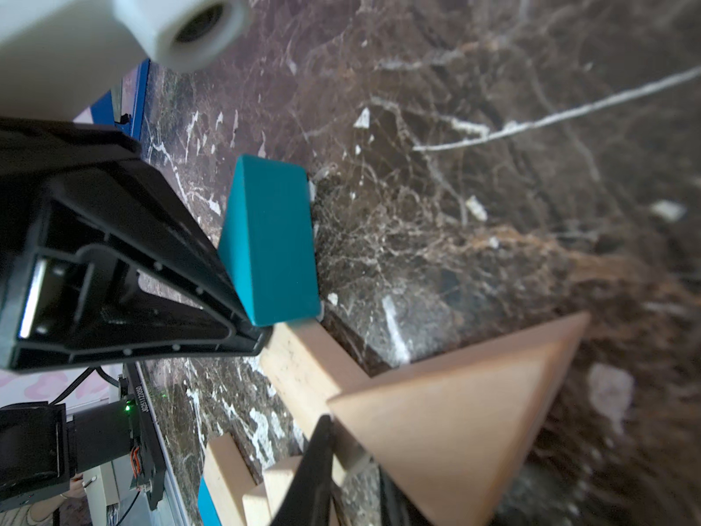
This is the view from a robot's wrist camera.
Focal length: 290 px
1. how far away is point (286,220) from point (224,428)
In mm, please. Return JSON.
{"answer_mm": 163}
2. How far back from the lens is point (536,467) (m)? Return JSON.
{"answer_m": 0.068}
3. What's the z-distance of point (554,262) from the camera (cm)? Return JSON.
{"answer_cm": 6.4}
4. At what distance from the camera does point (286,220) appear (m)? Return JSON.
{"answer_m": 0.114}
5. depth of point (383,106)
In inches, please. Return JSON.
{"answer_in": 3.8}
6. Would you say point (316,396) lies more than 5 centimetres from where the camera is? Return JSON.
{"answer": true}
